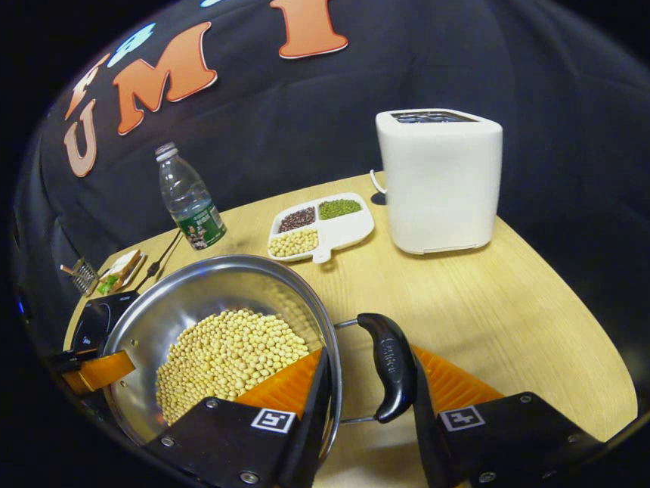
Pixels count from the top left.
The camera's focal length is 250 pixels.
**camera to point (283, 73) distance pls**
It's 404 millimeters away.

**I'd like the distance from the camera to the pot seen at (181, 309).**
Looks like 220 millimeters.

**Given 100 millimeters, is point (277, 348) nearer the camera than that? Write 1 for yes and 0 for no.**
0

